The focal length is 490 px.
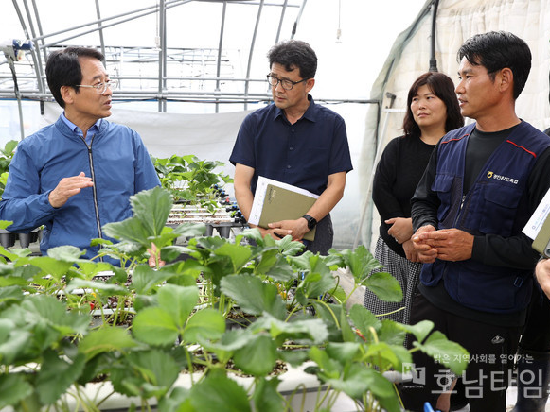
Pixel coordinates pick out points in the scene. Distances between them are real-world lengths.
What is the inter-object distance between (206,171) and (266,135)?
1298 millimetres

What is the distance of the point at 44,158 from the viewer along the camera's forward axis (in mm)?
1766

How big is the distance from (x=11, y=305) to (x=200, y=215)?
6.80 ft

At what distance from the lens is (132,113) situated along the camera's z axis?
5158 mm

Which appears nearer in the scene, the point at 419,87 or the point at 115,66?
the point at 419,87

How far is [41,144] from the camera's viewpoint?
5.79ft

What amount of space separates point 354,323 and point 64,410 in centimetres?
43

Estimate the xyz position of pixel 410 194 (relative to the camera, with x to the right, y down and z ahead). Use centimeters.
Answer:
(53, -5, 194)

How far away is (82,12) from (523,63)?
6578 millimetres

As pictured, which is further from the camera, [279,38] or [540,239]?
[279,38]

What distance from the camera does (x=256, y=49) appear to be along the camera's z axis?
22.9 ft

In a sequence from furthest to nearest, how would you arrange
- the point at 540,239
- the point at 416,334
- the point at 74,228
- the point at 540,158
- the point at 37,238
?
the point at 37,238 → the point at 74,228 → the point at 540,158 → the point at 540,239 → the point at 416,334

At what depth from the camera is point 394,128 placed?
4148 millimetres

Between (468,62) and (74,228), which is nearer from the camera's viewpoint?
(468,62)

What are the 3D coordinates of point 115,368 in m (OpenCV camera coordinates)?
(-0.20, 0.21, 0.63)

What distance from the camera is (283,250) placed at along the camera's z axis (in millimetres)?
1089

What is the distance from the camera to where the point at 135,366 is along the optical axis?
1.96ft

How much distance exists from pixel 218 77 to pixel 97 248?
5.25m

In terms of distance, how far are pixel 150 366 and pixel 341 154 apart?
1596 mm

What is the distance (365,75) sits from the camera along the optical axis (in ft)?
17.2

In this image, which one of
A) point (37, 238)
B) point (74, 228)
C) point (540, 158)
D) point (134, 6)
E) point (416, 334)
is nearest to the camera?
point (416, 334)

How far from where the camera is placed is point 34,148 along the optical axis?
1.75 m

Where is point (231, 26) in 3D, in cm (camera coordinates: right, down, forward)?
(-61, -250, 688)
